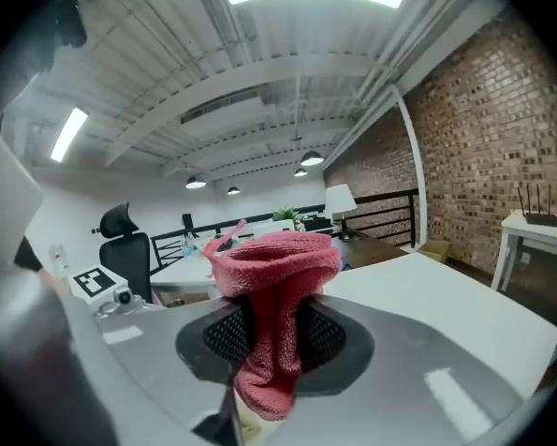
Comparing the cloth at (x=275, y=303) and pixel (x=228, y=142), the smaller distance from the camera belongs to the cloth at (x=275, y=303).
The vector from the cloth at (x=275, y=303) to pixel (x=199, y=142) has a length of 402 cm.
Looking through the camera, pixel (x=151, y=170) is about 298 cm away.
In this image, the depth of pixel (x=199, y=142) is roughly 296 cm.
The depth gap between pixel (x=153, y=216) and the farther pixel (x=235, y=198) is 218 cm.
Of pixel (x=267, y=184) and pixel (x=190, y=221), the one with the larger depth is pixel (x=267, y=184).
